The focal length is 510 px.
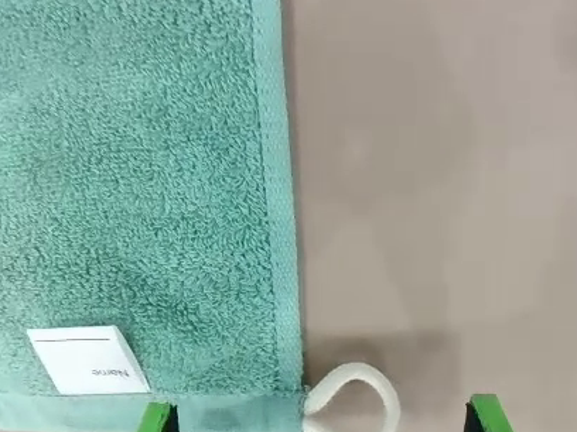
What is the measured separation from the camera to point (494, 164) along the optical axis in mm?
138

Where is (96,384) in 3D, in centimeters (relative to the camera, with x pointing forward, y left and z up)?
(15.5, 6.4, -5.4)

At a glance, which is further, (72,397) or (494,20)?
(72,397)

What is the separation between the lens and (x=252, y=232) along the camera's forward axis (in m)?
0.14

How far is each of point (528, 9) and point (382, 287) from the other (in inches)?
3.64

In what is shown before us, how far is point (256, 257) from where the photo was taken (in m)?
0.14

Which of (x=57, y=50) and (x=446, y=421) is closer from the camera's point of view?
(x=57, y=50)

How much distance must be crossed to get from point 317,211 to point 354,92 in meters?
0.03

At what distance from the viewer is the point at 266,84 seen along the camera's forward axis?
13.4 centimetres

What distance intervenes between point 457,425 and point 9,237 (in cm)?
15.9

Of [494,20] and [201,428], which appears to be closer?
[494,20]

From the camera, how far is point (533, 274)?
14.5 centimetres

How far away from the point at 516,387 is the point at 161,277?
0.12 metres

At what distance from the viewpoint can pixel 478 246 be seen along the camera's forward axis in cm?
14.3

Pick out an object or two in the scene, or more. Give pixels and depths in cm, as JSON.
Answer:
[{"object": "white label", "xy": [86, 357], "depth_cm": 15.2}]

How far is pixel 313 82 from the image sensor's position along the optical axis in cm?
13.4

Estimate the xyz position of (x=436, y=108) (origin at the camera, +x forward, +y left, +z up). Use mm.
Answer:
(135, -40, 30)

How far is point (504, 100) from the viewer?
0.13 metres
